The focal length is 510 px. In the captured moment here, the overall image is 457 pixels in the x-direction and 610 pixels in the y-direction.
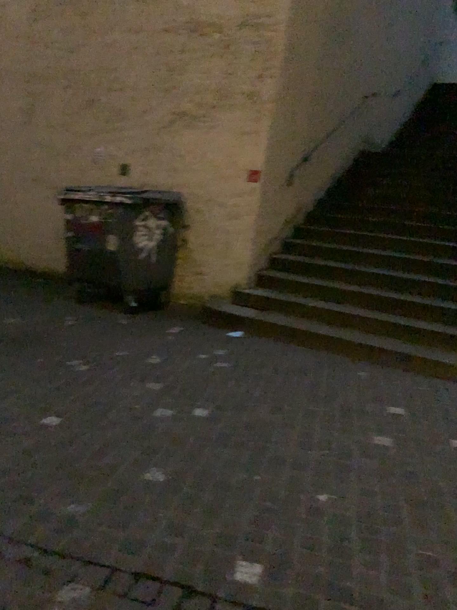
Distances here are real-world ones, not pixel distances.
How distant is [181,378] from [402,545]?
198 cm

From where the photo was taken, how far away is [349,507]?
7.66ft

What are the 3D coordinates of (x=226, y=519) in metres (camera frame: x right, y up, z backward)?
(-0.01, -0.96, -2.20)

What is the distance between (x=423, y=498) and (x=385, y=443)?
1.69 feet

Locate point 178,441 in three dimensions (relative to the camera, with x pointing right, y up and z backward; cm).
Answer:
(-27, -80, -284)

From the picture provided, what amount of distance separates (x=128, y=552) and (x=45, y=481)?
0.64 m

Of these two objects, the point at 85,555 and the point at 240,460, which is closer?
the point at 85,555

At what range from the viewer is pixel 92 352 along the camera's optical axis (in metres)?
4.10

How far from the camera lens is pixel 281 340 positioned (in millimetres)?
4684

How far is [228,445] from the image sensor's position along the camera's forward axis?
2822mm

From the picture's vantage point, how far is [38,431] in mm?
2818

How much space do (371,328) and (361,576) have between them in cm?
296

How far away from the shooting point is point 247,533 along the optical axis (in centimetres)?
212

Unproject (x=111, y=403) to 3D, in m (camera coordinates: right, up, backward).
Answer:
(-0.74, -0.67, -3.24)

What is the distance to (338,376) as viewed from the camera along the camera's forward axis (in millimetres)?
3945

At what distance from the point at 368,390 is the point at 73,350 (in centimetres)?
233

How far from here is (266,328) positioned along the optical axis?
15.9ft

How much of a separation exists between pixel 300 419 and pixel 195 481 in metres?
0.96

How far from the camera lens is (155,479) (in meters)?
2.46
